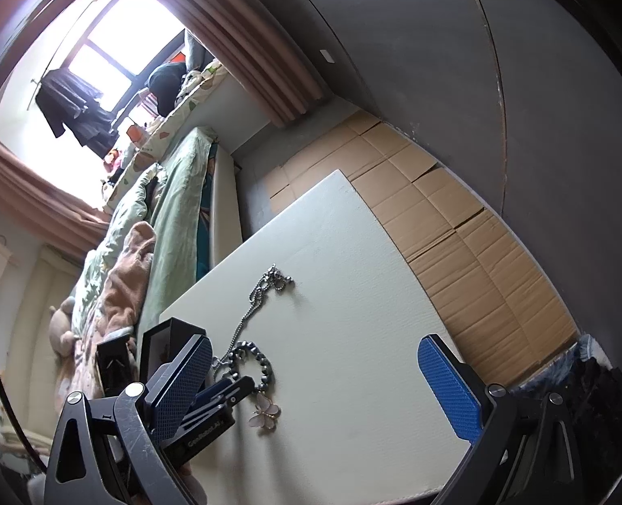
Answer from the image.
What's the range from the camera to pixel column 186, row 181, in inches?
33.7
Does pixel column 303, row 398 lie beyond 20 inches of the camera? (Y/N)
N
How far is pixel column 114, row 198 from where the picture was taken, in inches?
59.6
